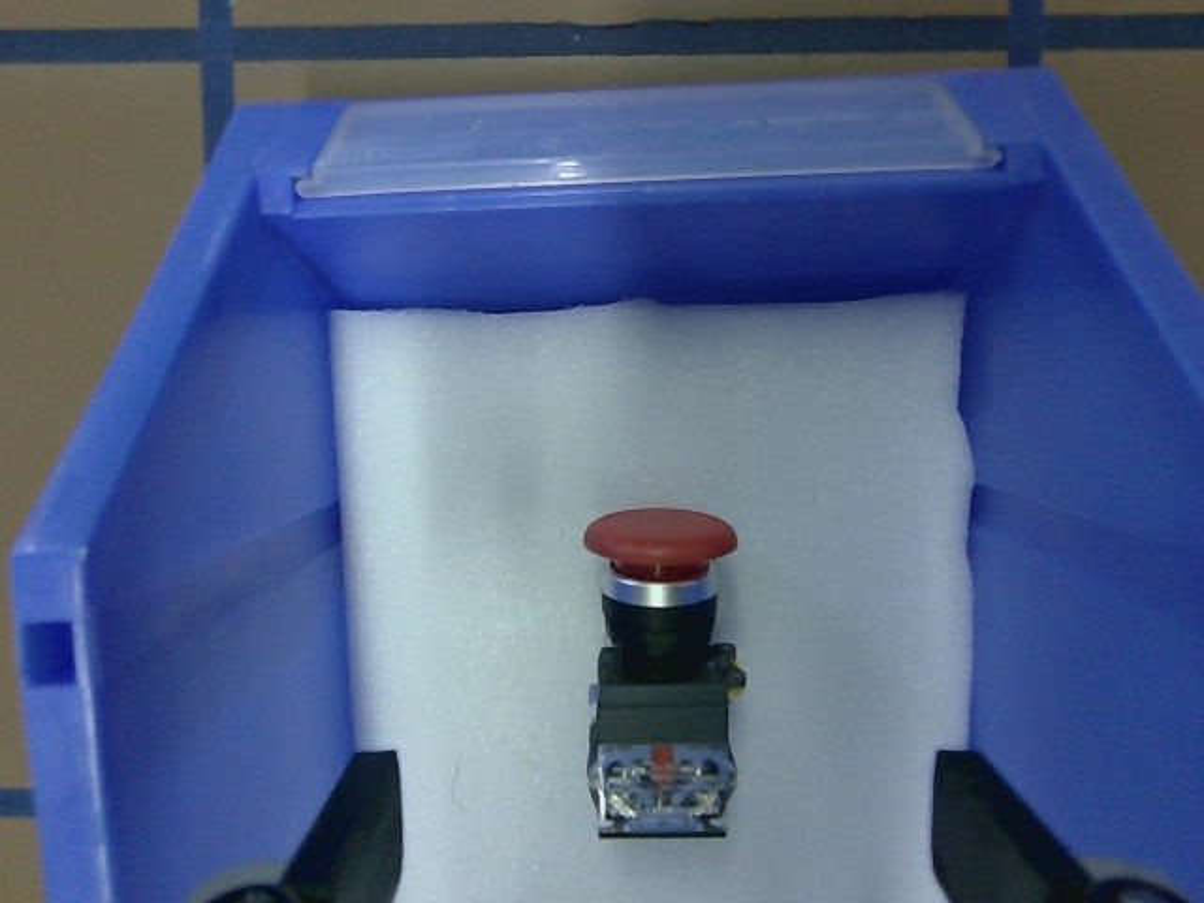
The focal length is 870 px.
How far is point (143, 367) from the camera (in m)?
0.160
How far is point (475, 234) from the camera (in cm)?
20.7
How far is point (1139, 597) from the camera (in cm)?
16.2
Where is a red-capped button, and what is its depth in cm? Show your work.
Pixel: (649, 544)
Edge pixels: (586, 545), (736, 545)
Apparent size = 736 − 586 = 150 px
True size ≈ 3.7 cm
Distance from the camera = focal length × true size / apparent size = 870 × 3.7 / 150 = 21.5 cm
